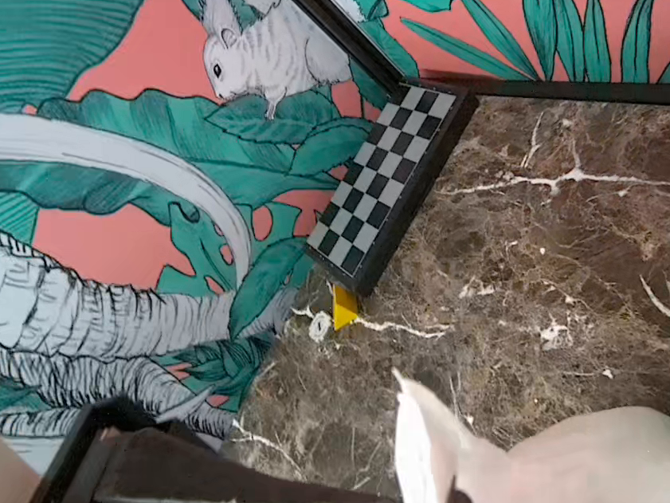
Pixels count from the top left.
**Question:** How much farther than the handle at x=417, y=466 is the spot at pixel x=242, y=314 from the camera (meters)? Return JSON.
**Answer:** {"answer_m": 0.717}

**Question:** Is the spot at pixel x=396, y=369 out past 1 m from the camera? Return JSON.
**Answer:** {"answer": false}

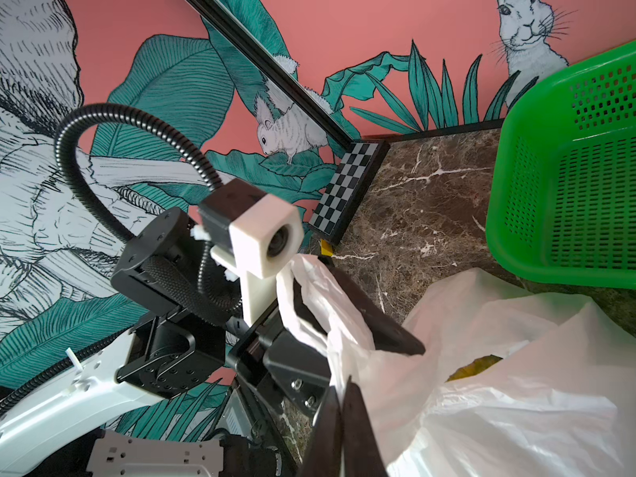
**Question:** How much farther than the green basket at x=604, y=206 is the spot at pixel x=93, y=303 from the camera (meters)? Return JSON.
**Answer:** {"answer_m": 0.303}

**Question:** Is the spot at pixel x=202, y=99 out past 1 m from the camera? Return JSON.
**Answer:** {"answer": false}

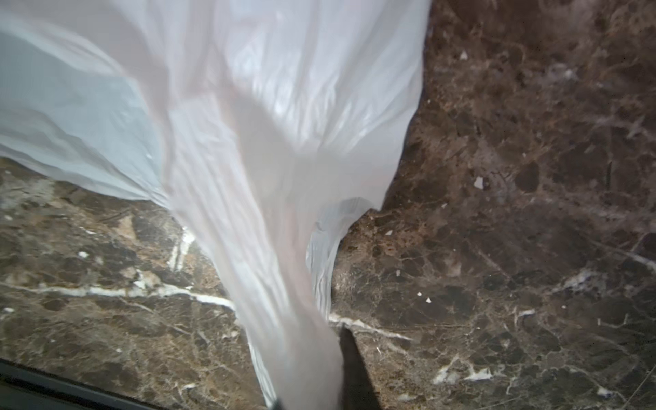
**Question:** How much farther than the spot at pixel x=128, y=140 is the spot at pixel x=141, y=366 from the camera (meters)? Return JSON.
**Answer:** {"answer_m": 0.043}

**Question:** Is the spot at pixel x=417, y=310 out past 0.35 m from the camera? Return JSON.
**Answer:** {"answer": false}

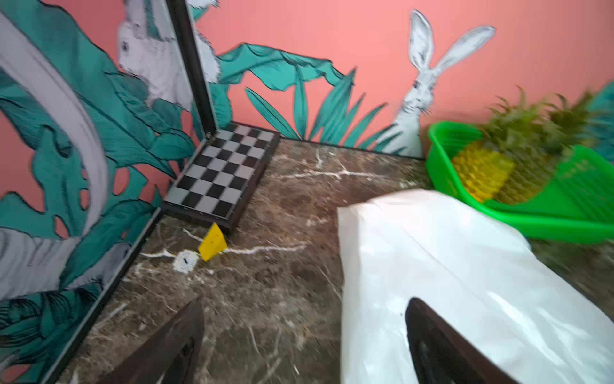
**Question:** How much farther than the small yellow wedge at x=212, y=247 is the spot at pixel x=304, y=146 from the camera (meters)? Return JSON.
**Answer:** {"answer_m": 0.206}

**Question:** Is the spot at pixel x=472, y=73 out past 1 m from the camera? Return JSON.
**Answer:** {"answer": false}

